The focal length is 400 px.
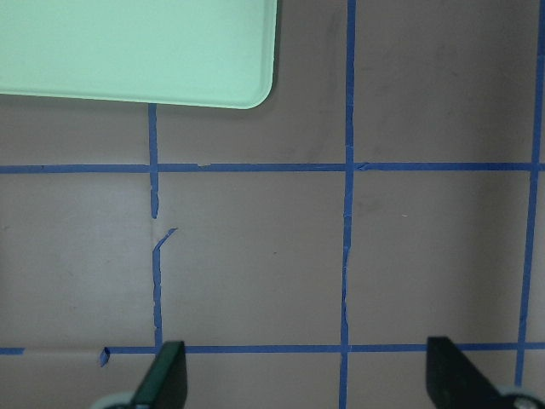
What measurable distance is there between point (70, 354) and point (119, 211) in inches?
7.82

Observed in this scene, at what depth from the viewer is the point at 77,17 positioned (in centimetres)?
45.6

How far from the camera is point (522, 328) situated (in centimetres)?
51.3

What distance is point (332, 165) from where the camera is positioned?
484 mm

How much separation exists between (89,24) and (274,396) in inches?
20.19

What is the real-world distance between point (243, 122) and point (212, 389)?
13.63 inches

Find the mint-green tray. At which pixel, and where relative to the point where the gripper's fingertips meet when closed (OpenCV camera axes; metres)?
(135, 42), offset (-0.173, -0.249, 0.301)

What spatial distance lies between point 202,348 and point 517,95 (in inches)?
19.72

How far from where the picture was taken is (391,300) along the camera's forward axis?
1.659ft

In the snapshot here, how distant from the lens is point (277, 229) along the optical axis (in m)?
0.49

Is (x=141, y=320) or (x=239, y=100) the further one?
(x=141, y=320)

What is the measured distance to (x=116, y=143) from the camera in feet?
1.56

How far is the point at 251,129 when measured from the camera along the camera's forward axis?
47.7 centimetres

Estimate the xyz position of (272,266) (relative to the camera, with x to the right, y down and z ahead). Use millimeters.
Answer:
(-1, 76, 498)

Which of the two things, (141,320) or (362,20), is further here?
(141,320)

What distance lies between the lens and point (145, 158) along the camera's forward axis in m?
0.48

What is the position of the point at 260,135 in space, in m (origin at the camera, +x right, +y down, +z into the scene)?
(-0.016, -0.084, 0.478)
